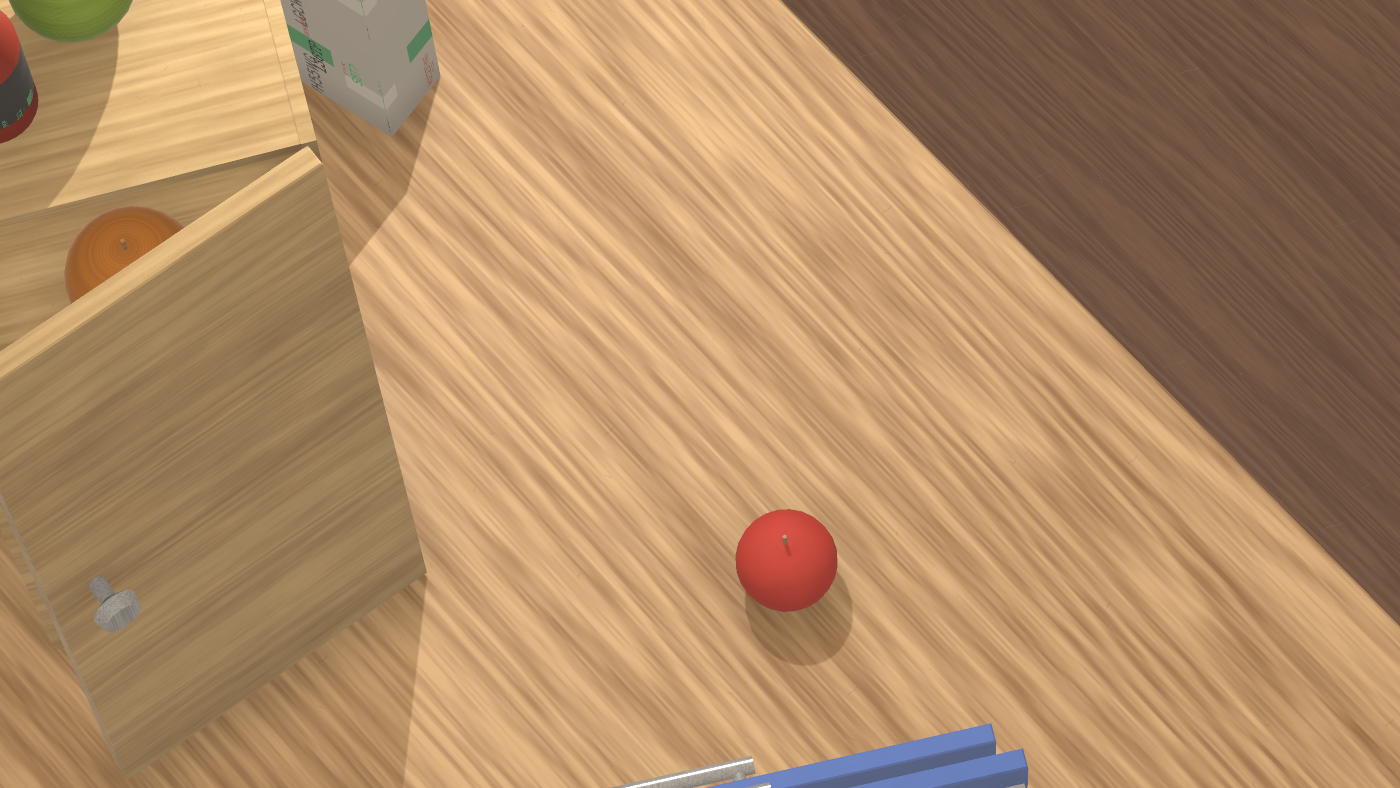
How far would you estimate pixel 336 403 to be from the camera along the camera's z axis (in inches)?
116.56

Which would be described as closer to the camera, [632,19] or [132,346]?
[132,346]

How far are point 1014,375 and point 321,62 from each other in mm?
487

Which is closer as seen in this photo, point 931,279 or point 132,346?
point 132,346

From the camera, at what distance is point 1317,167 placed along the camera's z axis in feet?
13.47

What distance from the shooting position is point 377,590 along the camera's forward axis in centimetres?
321.6

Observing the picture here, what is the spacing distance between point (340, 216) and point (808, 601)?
0.41 metres

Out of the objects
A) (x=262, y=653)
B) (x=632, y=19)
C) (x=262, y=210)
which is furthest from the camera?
(x=632, y=19)

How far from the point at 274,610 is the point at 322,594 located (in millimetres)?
40

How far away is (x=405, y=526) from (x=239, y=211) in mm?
495

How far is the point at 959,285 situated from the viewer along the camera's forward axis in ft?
10.86

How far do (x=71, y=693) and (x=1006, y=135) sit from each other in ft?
3.84

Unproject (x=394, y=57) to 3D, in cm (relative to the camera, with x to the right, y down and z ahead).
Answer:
(-19.3, -21.3, 329.7)

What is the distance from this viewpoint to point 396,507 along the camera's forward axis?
3.13 meters

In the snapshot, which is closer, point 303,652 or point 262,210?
point 262,210

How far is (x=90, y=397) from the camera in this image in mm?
2755

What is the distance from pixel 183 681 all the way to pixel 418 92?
0.45m

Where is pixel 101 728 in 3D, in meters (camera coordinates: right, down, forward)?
(-0.360, 0.201, 3.137)

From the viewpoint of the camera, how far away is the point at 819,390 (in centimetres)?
328.5

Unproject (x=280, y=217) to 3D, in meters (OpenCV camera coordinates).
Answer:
(-0.220, -0.093, 2.732)

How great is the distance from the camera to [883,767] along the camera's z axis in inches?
119.30

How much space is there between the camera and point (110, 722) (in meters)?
3.11

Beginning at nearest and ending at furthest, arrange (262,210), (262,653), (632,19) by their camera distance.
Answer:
(262,210), (262,653), (632,19)
